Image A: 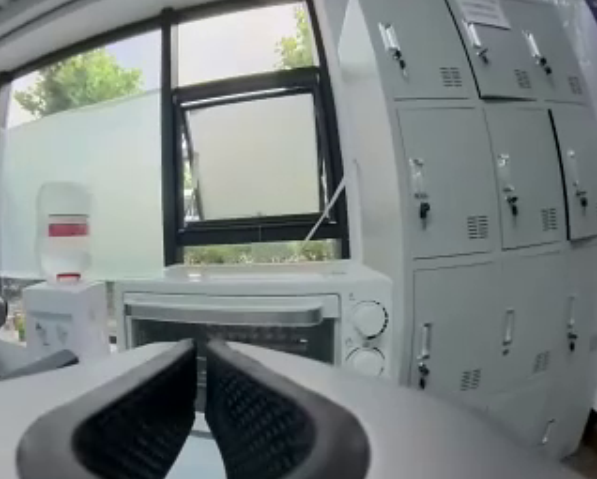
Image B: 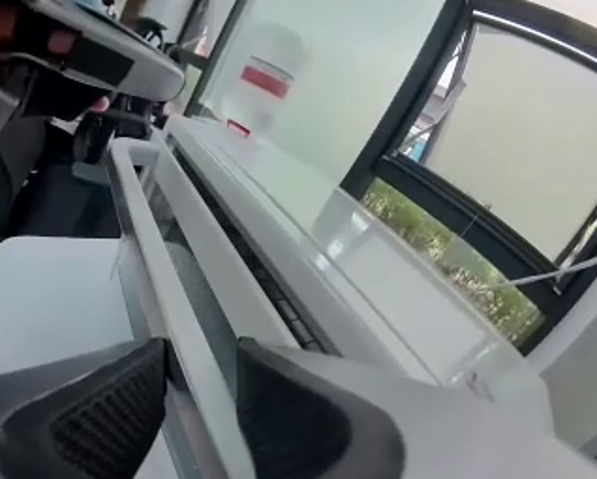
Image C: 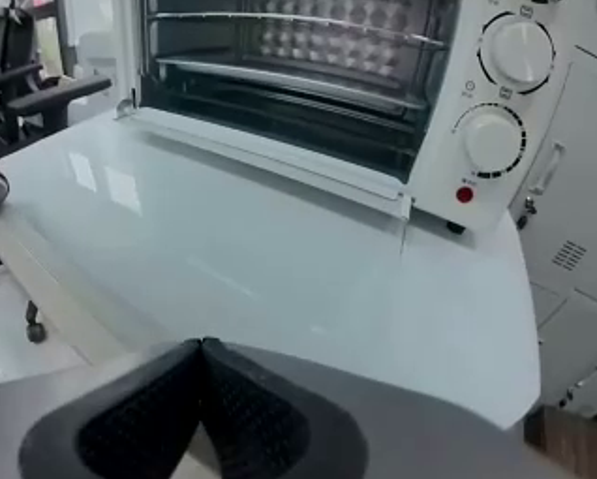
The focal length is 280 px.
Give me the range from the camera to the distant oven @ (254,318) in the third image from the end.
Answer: about 0.36 m
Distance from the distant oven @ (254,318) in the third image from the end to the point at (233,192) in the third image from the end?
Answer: about 1.31 m
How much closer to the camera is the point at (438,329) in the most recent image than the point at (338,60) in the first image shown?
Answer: 0.98 m
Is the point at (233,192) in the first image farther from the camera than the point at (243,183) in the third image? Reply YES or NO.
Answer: YES
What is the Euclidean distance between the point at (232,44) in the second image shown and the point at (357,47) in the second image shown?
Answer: about 1.20 m
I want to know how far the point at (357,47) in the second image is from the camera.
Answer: about 1.30 m
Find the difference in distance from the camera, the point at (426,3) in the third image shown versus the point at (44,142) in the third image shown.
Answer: about 0.05 m
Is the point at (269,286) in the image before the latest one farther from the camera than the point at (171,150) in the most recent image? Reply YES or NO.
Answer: NO
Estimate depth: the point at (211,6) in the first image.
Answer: about 1.42 m
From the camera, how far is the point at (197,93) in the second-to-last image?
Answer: about 2.13 m
